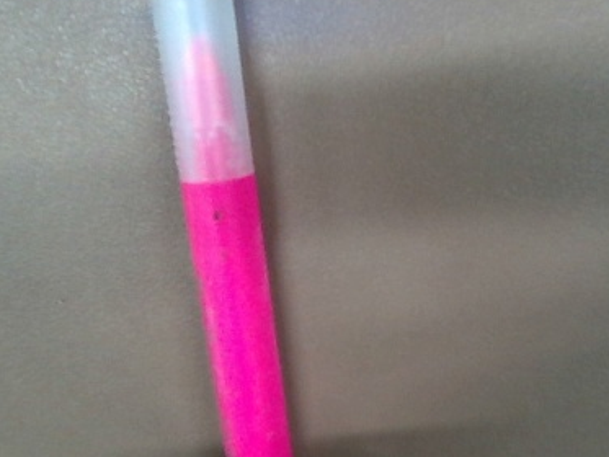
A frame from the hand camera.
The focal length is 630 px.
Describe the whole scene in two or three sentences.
A bright pink pen or marker with a translucent whitish cap lies on a plain grey-brown surface. It runs from the top of the photo to the bottom at a slight slant, left of centre, with the capped end at the top. Nothing else is clearly visible around it.

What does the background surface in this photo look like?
A plain grey-brown, slightly textured surface

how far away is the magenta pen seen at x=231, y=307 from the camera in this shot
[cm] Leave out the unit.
12.8

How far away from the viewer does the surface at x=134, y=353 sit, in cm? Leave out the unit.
14.6

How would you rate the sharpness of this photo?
The photo is somewhat soft and blurry, with little fine detail.

